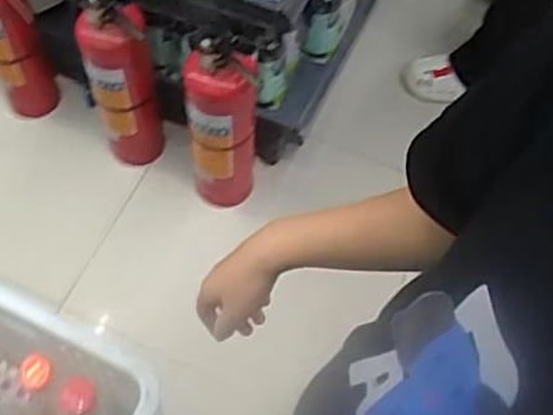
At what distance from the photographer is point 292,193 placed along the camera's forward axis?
157.4 centimetres

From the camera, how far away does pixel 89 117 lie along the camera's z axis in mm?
1761

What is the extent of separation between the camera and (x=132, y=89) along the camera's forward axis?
1.33 m

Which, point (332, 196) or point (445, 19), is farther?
point (445, 19)

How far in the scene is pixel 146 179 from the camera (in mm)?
1492

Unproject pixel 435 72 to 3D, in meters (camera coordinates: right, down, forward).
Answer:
(0.350, -0.302, 1.613)

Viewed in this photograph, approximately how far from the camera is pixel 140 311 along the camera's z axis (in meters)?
1.49

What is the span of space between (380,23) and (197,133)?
27.07 inches

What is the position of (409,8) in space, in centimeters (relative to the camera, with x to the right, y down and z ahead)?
(32.5, -49.5, 178.6)

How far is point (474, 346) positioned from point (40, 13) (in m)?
1.41

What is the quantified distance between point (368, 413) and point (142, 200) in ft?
3.91

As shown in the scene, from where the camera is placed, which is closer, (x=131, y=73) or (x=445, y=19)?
(x=131, y=73)

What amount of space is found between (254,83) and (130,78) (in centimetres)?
24.7

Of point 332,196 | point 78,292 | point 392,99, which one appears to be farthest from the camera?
point 392,99

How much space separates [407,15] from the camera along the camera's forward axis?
5.859ft

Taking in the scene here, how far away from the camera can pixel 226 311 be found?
57.4 centimetres

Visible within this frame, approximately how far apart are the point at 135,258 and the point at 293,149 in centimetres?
41.4

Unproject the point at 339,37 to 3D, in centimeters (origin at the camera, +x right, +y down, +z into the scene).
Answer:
(13.1, -36.0, 150.7)

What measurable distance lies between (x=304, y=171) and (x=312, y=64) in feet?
0.77

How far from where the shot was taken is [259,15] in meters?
1.21

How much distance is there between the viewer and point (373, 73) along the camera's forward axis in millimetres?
1805

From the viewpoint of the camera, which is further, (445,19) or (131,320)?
(445,19)

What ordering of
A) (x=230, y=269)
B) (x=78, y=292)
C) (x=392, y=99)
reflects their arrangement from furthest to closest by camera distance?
(x=392, y=99) → (x=78, y=292) → (x=230, y=269)
